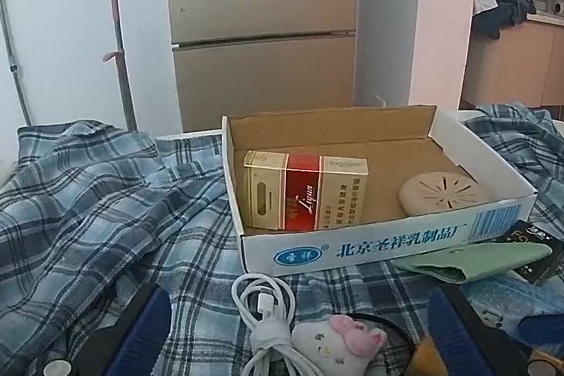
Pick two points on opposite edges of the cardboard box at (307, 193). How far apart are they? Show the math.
Real size ~ 8.8 cm
Endpoints: (243, 188), (363, 198)
Size in the image = sqrt((363 - 243)**2 + (198 - 188)**2) = 120 px
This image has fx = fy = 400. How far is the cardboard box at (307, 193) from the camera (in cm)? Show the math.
Distance from the camera = focal length * real size / size in the image = 400 * 8.8 / 120 = 29.3 cm
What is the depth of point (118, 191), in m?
0.327
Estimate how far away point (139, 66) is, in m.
1.460
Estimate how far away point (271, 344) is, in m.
0.201
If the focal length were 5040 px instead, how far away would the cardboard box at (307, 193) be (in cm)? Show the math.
Distance from the camera = focal length * real size / size in the image = 5040 * 8.8 / 120 = 369.6 cm
